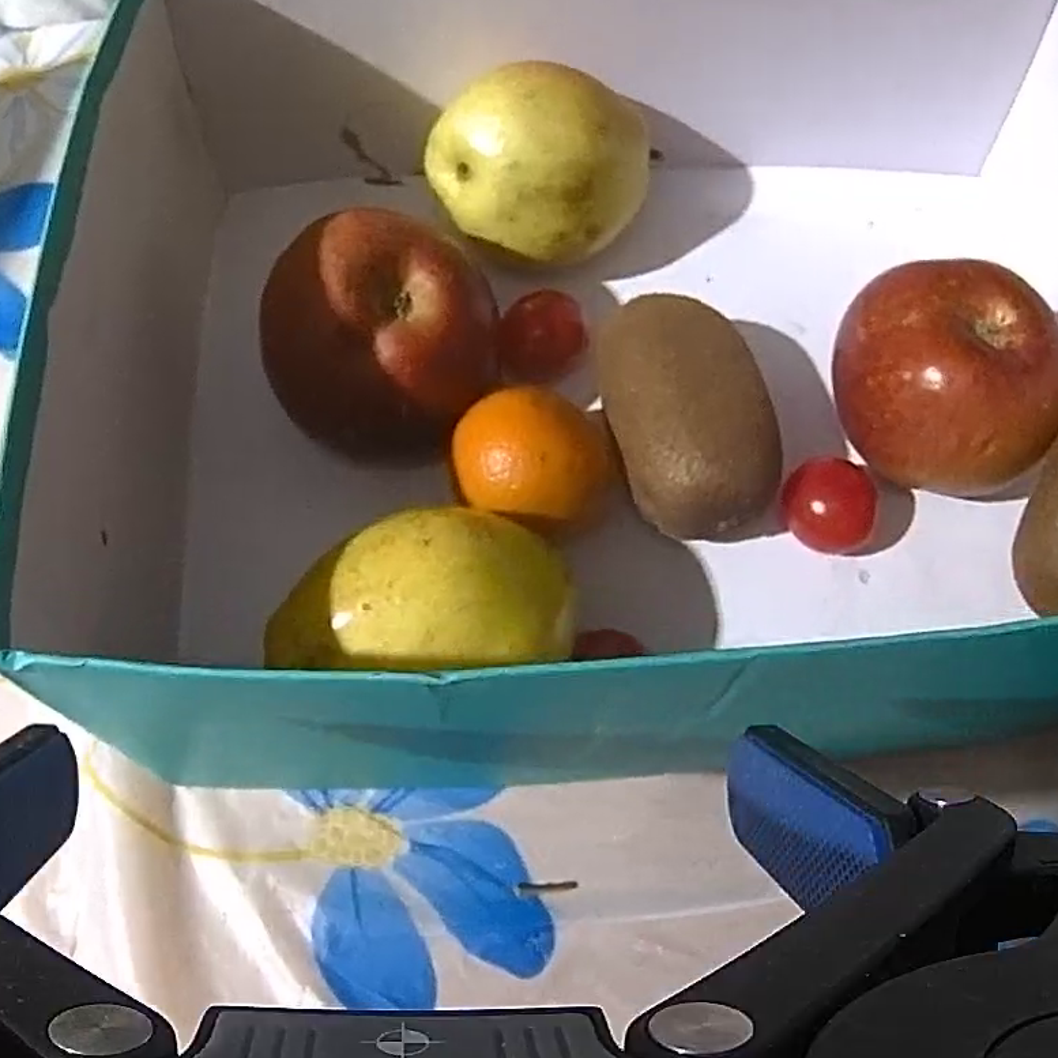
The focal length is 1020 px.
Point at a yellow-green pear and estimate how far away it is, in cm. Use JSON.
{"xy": [535, 157], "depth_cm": 27.0}
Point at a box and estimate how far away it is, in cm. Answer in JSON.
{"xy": [861, 95], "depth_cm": 29.3}
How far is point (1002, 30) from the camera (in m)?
0.259
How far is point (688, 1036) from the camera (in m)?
0.060
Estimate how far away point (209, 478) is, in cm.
29.3
